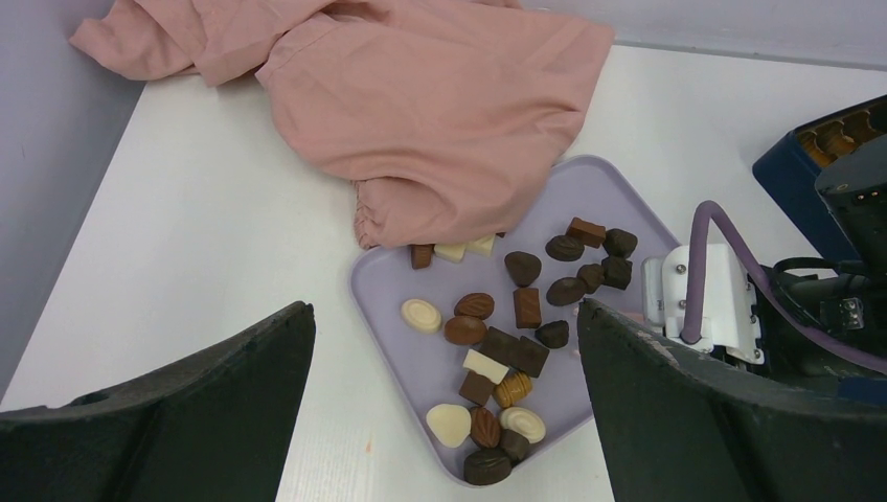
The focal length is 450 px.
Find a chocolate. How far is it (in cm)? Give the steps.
Pixel: (522, 264)
Opposite edges: (508, 253), (535, 280)
Apparent size = sqrt((535 - 508)^2 + (280 - 253)^2) = 38 px
Physical size: about 3.4 cm
Depth = focal length * physical size / apparent size = 450 * 3.4 / 38 = 40.3 cm
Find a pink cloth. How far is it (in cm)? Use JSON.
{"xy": [429, 91], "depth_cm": 45.7}
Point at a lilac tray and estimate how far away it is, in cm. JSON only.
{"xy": [589, 192], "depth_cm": 47.7}
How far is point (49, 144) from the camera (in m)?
0.416
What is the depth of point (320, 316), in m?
0.396
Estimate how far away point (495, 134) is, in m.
0.449
